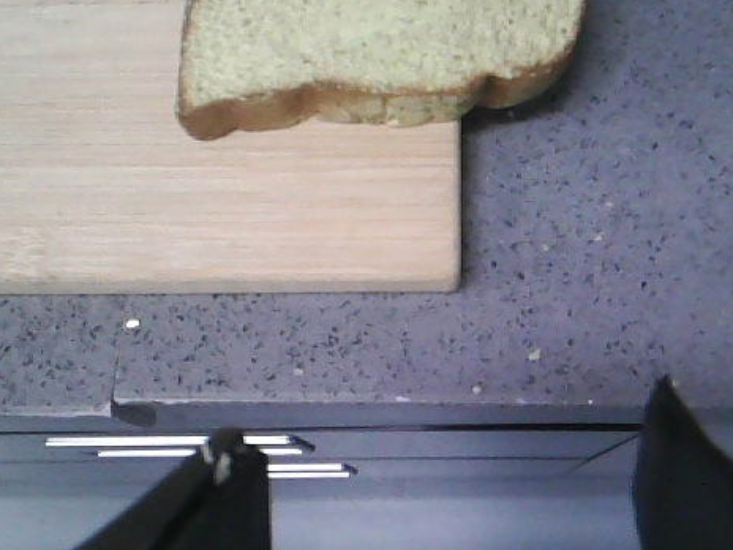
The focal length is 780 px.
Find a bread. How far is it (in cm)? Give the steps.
Position in the image: (378, 15)
Edges: (185, 22), (578, 22)
Apparent size = 578 - 185 = 393 px
Real size ≈ 13.3 cm
Depth = focal length * real size / apparent size = 780 * 13.3 / 393 = 26.4 cm
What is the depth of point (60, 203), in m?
0.26
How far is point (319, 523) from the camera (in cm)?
115.0
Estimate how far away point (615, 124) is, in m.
0.28
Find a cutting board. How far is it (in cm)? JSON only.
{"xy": [73, 185], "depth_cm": 26.7}
